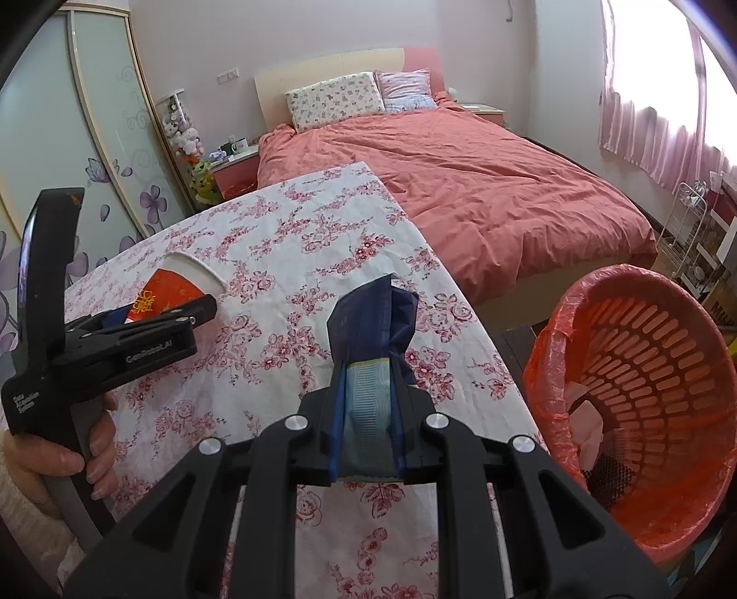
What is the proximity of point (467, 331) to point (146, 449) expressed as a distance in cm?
24.4

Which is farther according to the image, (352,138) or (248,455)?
(352,138)

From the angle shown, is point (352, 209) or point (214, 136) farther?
point (214, 136)

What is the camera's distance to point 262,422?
0.150m

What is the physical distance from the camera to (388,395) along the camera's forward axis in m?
0.095

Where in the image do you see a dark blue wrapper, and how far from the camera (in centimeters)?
(372,322), 11.8 centimeters

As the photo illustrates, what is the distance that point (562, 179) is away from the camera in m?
0.813

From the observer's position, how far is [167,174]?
5.599 ft

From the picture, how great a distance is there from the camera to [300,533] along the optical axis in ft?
0.341

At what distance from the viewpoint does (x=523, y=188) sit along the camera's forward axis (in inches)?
29.98

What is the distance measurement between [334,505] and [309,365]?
0.289 feet

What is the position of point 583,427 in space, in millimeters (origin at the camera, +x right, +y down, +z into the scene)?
(302, 177, 279)

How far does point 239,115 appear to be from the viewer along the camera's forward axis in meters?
1.730

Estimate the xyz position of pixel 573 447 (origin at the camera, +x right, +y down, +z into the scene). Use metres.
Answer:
(0.120, 0.085, 0.115)

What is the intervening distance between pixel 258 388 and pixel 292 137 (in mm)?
1910

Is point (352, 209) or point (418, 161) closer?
point (352, 209)

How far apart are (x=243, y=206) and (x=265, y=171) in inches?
46.88

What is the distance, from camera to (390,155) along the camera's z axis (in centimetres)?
113.1
